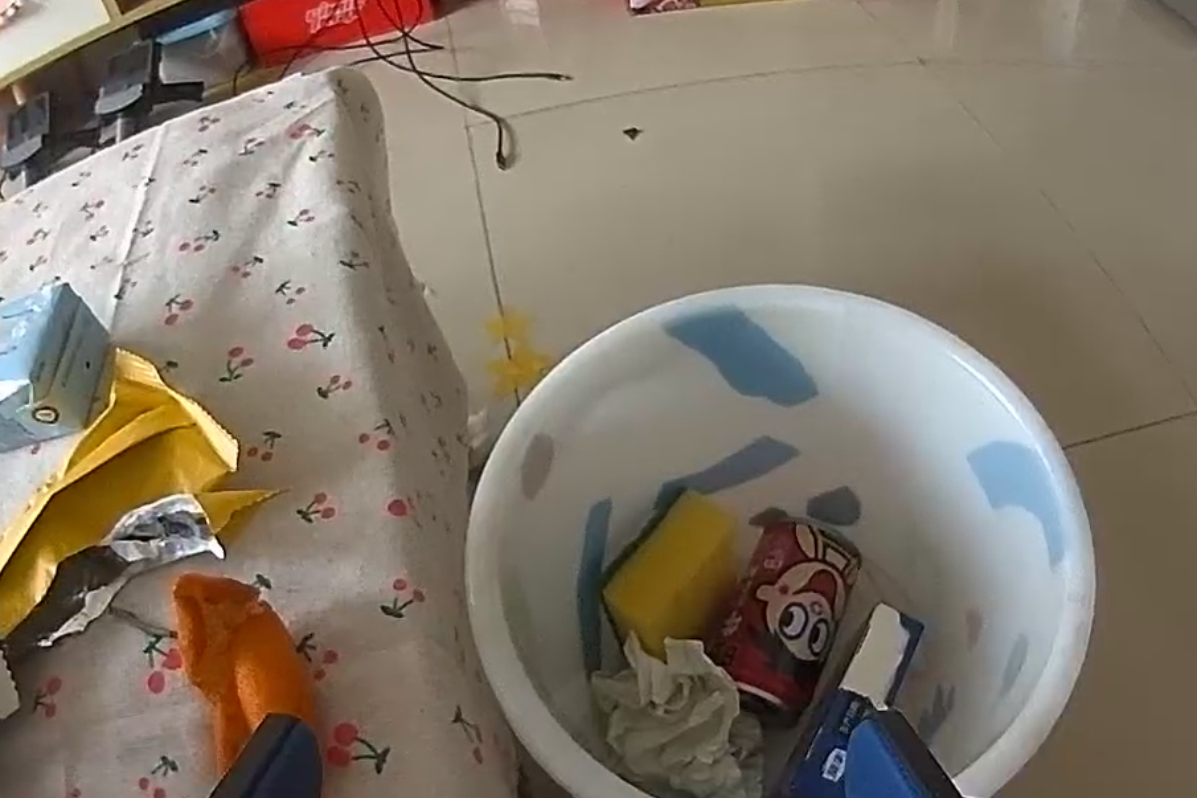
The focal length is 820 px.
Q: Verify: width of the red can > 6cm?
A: No.
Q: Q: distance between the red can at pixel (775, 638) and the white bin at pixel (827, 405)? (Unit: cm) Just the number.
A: 10.3
